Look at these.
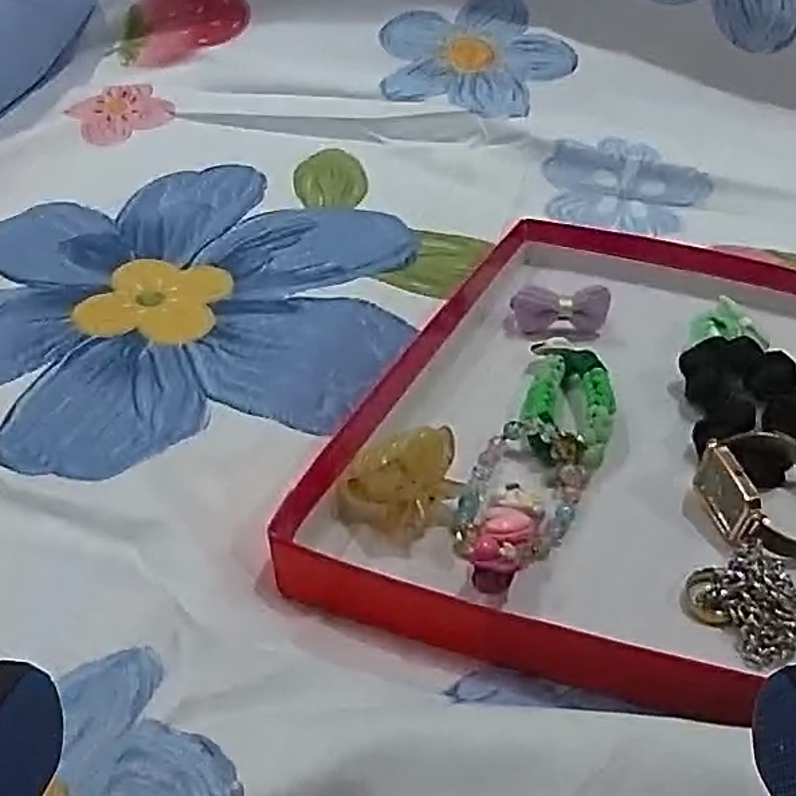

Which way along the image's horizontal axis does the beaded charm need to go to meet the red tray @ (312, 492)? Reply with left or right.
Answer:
left
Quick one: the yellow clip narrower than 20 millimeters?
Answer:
no
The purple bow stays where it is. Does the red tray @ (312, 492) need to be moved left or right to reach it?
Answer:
right
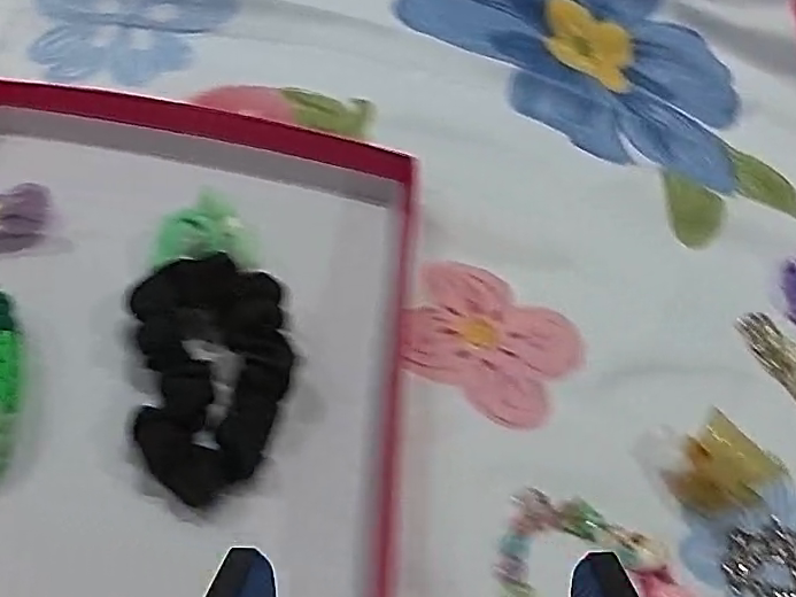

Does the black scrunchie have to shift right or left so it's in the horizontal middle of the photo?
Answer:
right
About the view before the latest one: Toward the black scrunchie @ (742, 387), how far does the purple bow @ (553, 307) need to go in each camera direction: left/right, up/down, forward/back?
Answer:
80 millimeters right, then 41 millimeters down, then 50 millimeters back
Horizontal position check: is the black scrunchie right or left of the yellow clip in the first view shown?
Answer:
right
